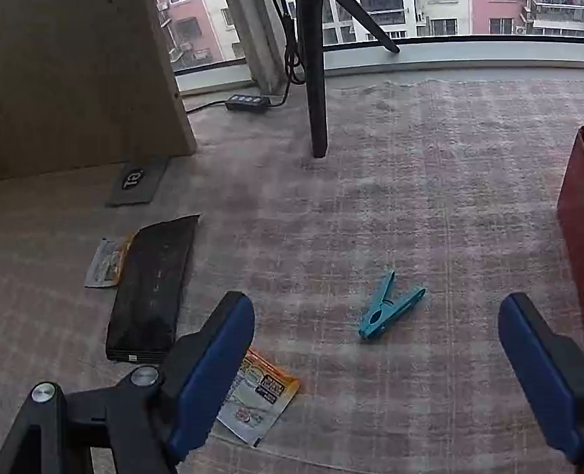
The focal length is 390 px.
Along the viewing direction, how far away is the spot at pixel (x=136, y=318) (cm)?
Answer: 32.0 centimeters
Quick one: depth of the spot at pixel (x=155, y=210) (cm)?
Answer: 41.5 centimeters
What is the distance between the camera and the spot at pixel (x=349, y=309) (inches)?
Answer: 11.1 inches
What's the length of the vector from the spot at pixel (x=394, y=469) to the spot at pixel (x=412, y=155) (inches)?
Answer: 10.9 inches
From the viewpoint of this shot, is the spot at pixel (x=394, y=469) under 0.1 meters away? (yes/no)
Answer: No
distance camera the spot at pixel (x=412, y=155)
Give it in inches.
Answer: 13.9 inches
